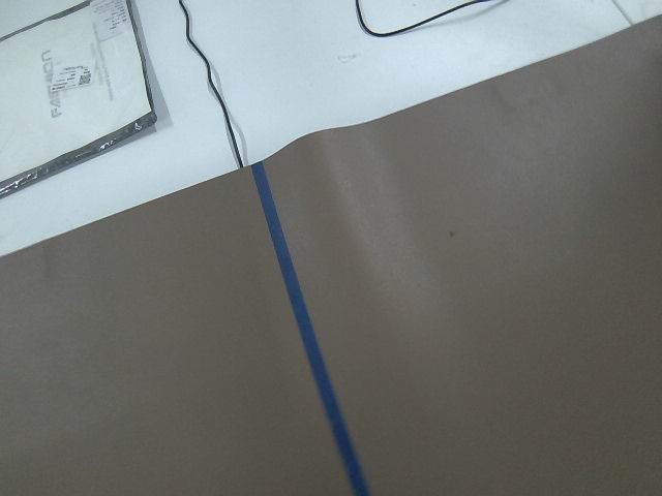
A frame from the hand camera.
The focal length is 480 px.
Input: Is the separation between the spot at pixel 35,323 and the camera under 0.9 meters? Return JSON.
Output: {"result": true}
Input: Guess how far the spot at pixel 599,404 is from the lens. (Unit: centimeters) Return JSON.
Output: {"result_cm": 28.5}
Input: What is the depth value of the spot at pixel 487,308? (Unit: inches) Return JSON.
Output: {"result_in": 12.5}
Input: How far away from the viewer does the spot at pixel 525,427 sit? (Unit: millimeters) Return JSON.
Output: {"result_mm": 288}
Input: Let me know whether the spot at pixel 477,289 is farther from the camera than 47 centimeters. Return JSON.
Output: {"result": false}
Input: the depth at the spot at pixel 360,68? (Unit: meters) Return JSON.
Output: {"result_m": 0.547}
